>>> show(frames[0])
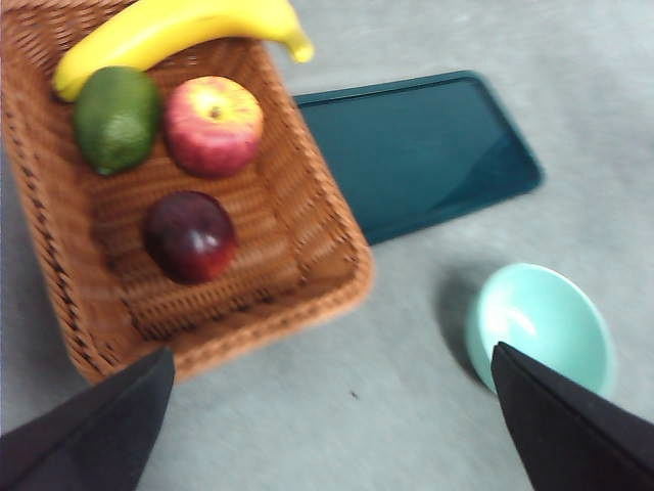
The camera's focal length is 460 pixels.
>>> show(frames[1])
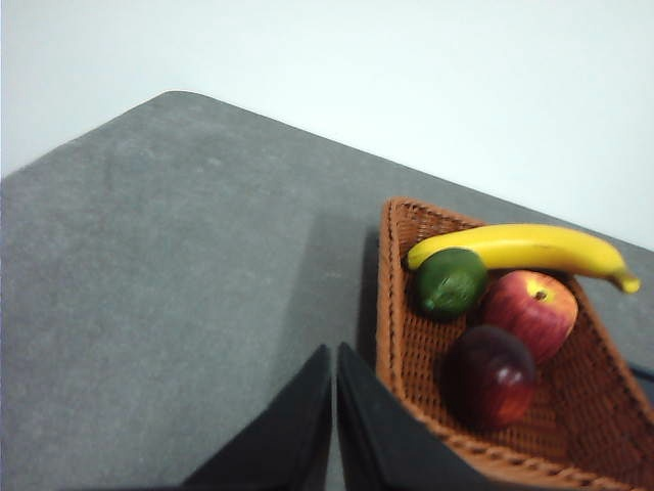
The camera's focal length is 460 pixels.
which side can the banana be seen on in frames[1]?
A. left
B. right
B
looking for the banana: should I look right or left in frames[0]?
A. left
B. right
A
